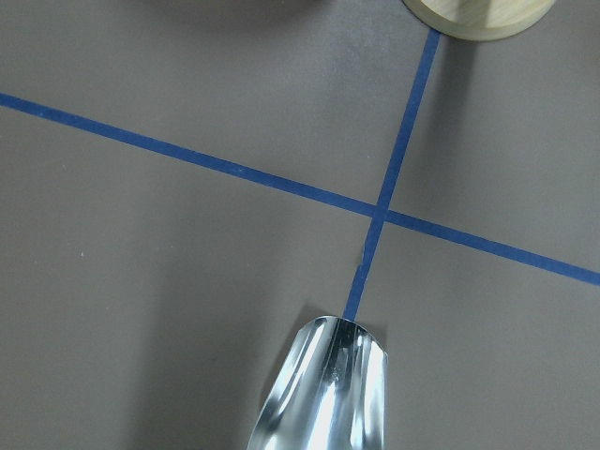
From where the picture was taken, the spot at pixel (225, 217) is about 0.35 meters away.
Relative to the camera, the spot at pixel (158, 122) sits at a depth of 0.35 meters.
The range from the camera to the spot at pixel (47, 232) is 0.35 meters.
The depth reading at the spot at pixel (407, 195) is 0.35 meters.
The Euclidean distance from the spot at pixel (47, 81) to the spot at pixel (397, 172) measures 0.30 meters.
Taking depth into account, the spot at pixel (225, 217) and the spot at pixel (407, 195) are 0.15 meters apart.
